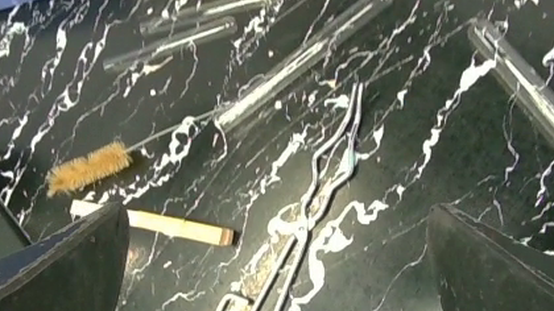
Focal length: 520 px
Input: Would it be wrong to say the tube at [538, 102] is in the right half of the picture?
Output: No
Input: Would taping a card over the left half of the image leave the tube mostly uncovered?
Output: Yes
